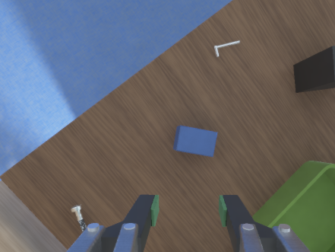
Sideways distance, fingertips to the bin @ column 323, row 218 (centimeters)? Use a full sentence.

The off-center distance of the bin @ column 323, row 218 from the gripper centerline is 22.9 cm right.

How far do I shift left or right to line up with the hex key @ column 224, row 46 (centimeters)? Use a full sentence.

Seen from the wrist camera, the hex key @ column 224, row 46 is offset from the fingertips by 5.3 cm right.

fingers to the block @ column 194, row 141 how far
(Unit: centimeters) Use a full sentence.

The block @ column 194, row 141 is located 20.3 cm from the end effector's fingertips.

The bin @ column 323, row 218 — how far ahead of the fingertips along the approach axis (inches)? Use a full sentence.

The forward distance from the fingertips along the approach axis to the bin @ column 323, row 218 is 10.3 in.

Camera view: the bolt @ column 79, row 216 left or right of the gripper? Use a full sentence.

Relative to the gripper, the bolt @ column 79, row 216 is on the left.

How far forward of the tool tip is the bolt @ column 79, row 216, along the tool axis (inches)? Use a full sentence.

Ignoring sideways offset, the bolt @ column 79, row 216 is ahead of the fingertips along the tool axis by 7.7 in.

